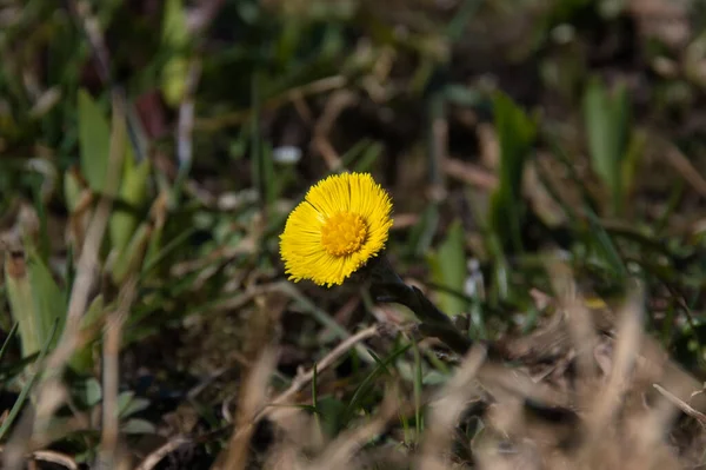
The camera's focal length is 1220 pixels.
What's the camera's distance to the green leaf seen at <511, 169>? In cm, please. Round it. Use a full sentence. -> The z-distance from the camera to the green leaf seen at <511, 169> is 36 centimeters.
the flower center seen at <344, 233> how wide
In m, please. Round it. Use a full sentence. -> For the flower center seen at <344, 233>, the width is 0.01 meters.
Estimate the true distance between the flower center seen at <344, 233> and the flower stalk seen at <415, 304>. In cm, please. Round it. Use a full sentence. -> Measured in 3D, the distance from the flower center seen at <344, 233> to the flower stalk seen at <415, 304> is 2 centimeters.
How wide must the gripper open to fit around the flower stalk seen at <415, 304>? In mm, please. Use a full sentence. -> A grasp on the flower stalk seen at <415, 304> requires a jaw opening of about 4 millimeters.
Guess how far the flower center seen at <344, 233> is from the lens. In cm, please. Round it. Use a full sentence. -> The camera sees the flower center seen at <344, 233> at a depth of 25 centimeters.
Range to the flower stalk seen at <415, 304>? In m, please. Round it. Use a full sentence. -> From the lens, the flower stalk seen at <415, 304> is about 0.25 meters away.
